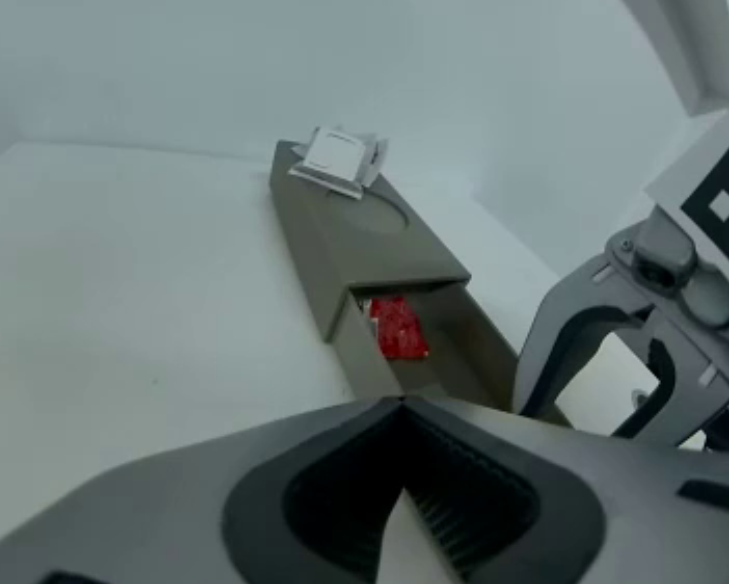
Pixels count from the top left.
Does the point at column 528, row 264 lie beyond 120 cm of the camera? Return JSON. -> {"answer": false}
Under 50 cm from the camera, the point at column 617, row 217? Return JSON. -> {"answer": false}
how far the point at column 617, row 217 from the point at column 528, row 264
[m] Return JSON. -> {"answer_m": 0.933}
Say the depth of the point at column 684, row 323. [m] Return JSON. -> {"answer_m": 0.098}
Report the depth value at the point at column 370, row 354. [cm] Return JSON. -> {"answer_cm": 19.4}
